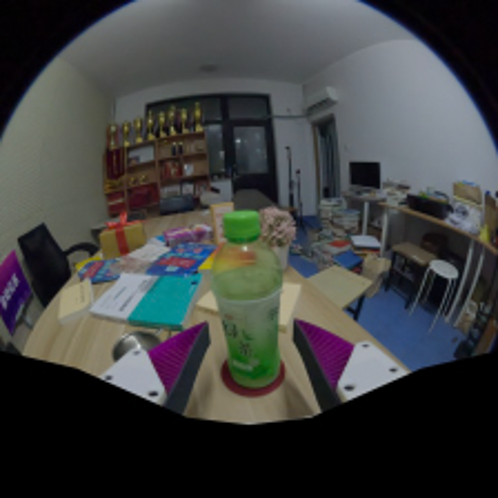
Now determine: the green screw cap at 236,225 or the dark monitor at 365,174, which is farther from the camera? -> The dark monitor
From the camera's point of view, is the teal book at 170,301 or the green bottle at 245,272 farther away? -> The teal book
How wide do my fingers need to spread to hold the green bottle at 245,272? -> 50 millimetres
